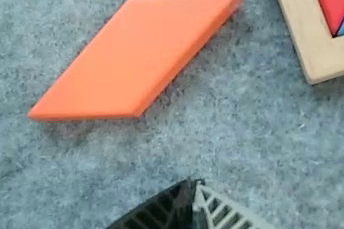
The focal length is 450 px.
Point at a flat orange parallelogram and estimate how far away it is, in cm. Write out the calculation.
Location: (133, 55)
Edges: (103, 26), (168, 85)
Apparent span = √((168 - 103)² + (85 - 26)²) = 88 px
Real span ≈ 2.6 cm
Distance from the camera = focal length · real span / apparent span = 450 · 2.6 / 88 = 13.3 cm
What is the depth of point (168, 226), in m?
0.11
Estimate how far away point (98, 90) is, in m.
0.13
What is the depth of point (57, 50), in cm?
14.7
